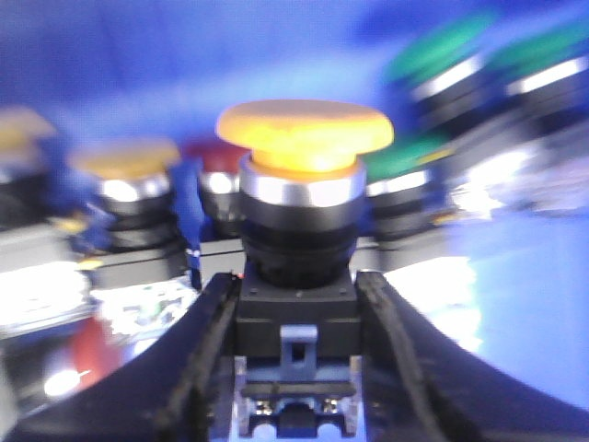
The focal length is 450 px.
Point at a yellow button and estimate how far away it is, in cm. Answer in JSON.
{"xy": [293, 135], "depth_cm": 9.2}
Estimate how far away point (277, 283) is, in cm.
10.3
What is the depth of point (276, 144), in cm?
9.4
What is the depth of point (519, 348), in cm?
25.5
